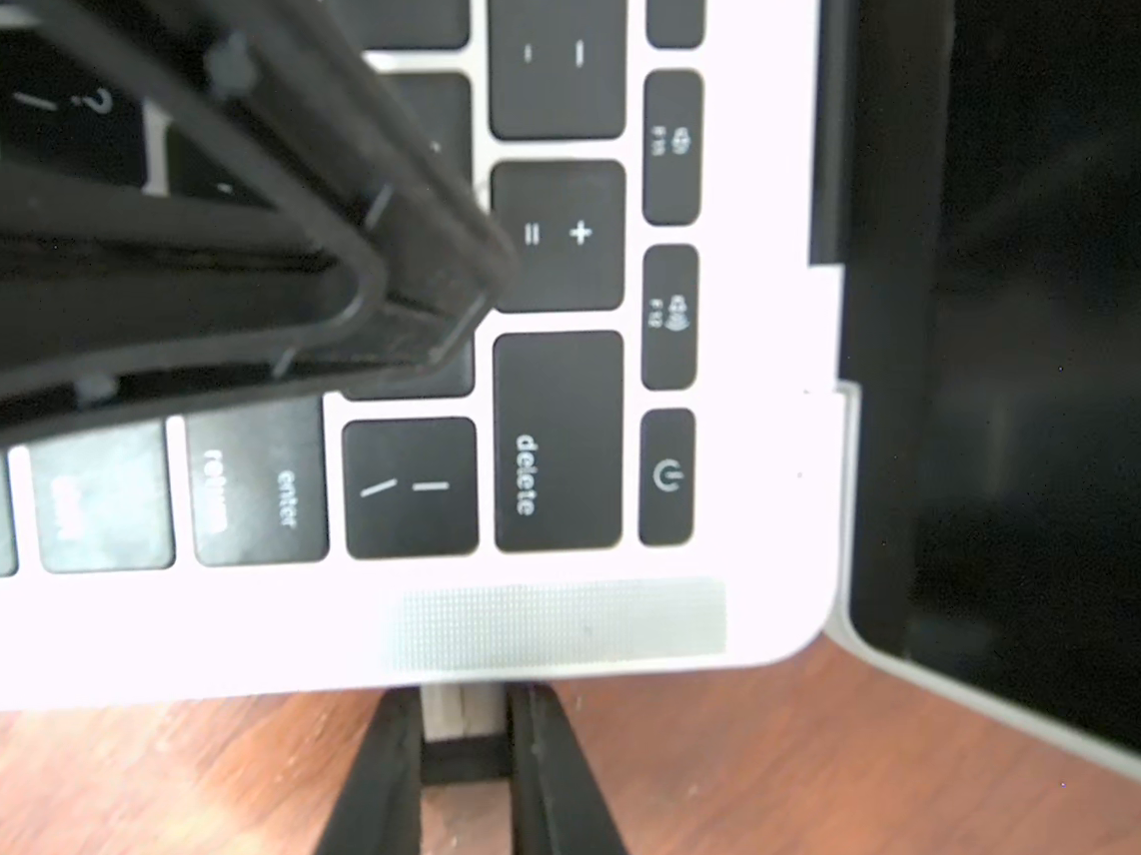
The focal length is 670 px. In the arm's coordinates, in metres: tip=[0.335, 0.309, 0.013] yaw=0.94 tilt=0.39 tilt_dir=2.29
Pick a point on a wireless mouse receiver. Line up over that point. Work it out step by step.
Wireless mouse receiver: at (463, 738)
Where the gripper would land: (489, 734)
Offset right in the picture ≈ -0.003 m
Offset up in the picture ≈ 0.001 m
Picture right, in the arm's axes = (cos(yaw), sin(yaw)) = (cos(0.94), sin(0.94)) = (0.590, 0.808)
Picture up, in the arm's axes = (-sin(yaw), cos(yaw)) = (-0.808, 0.590)
Move = offset right × picture right + offset up × picture up = -0.003 × (0.590, 0.808) + 0.001 × (-0.808, 0.590) = (-0.003, -0.002) m
New position = tip + move = (0.335, 0.309) + (-0.003, -0.002) = (0.332, 0.307) m
Distance to move = √((-0.003)² + (-0.002)²) = 0.004 m
Lined up already (within 0.02 m)? 0.004 < 0.02, so yes
